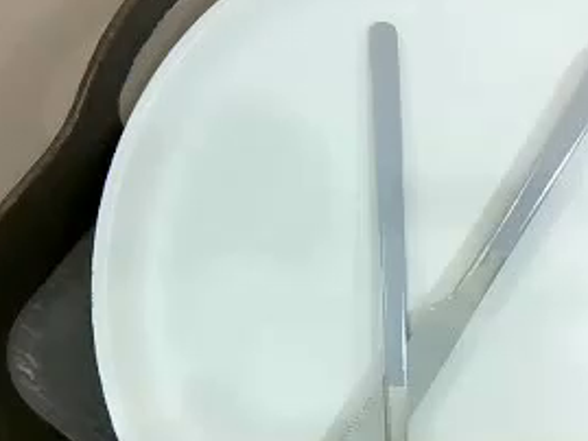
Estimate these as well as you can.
depth from camera for the point at (184,81) Answer: 23.3 centimetres
Range to the point at (326,18)? Answer: 24.9 centimetres
Tell me the distance from the camera to the point at (396,280). Answer: 24.2 centimetres
Tell me if the point at (438,376) is nearer to the camera than 30 centimetres. Write 1 for yes and 0 for no. Answer: 1
At what distance from the camera does the point at (344,339) appear? Answer: 23.8 centimetres
Quick sanity check: the point at (346,409) more than 40 centimetres out from the camera? Write 1 for yes and 0 for no. Answer: 0
Can you tell if the point at (510,402) is more than 13 centimetres away from the camera? Write 1 for yes and 0 for no. Answer: 1
